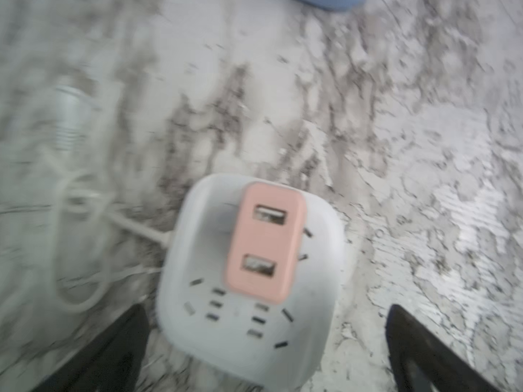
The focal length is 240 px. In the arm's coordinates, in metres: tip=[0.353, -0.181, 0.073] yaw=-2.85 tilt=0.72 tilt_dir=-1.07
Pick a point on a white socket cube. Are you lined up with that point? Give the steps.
White socket cube: at (244, 337)
Spot straight below the gripper: (274, 299)
Offset right in the picture ≈ -0.017 m
Offset up in the picture ≈ -0.018 m
Picture right, in the arm's axes = (cos(yaw), sin(yaw)) = (cos(-2.85), sin(-2.85)) = (-0.958, -0.287)
Picture up, in the arm's axes = (-sin(yaw), cos(yaw)) = (0.287, -0.958)
Move = offset right * picture right + offset up * picture up = -0.017 * (-0.958, -0.287) + (-0.018) * (0.287, -0.958) = (0.011, 0.022) m
Goal = tip + move = (0.353, -0.181) + (0.011, 0.022) = (0.364, -0.159) m
Distance to move = sqrt(0.011^2 + 0.022^2) = 0.025 m
Lined up (within 0.02 m)? 0.025 >= 0.02, so no
